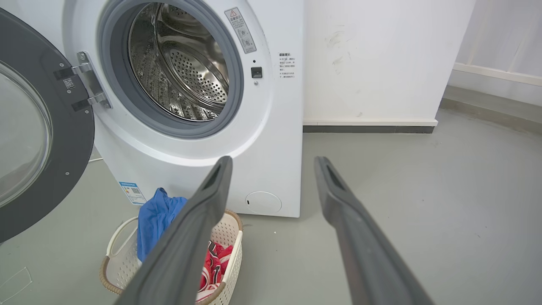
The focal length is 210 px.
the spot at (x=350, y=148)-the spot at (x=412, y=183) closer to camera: The spot at (x=412, y=183).
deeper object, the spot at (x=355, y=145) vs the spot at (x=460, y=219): The spot at (x=355, y=145).
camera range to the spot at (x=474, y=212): 680 millimetres.
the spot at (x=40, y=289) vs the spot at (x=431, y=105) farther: The spot at (x=431, y=105).
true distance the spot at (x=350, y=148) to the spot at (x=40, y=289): 1246 millimetres.
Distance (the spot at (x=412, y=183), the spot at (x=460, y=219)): 191 millimetres.
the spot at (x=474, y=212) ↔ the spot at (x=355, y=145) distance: 515 millimetres.
